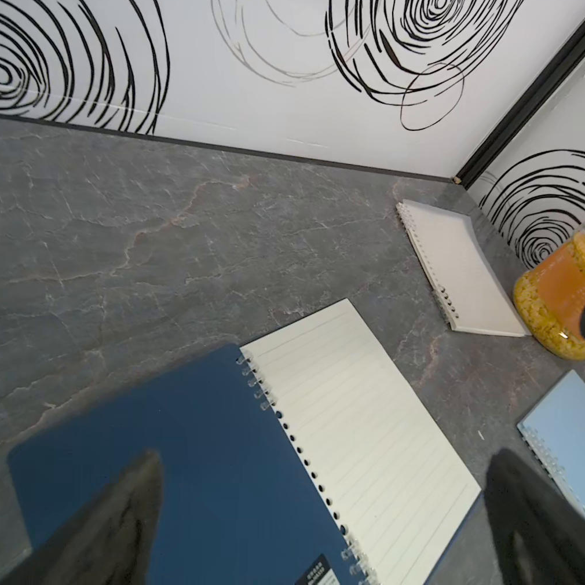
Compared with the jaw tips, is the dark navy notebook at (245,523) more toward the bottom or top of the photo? bottom
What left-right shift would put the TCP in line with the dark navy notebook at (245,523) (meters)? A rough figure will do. left: 0.05 m
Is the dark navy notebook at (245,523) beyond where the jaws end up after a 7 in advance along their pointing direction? no
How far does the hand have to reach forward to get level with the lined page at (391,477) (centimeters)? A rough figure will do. 14 cm
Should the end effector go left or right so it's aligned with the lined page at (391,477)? right
